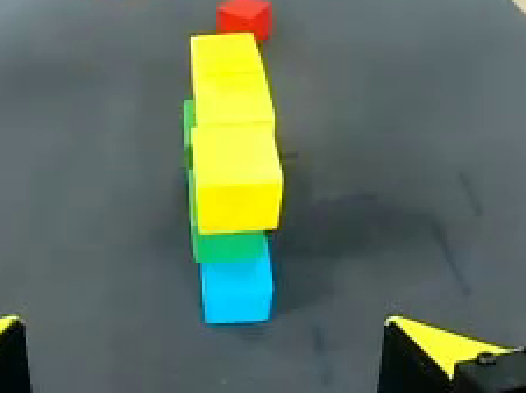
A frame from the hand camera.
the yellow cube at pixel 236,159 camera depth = 17.5cm.
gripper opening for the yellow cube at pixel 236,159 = 3.0cm.
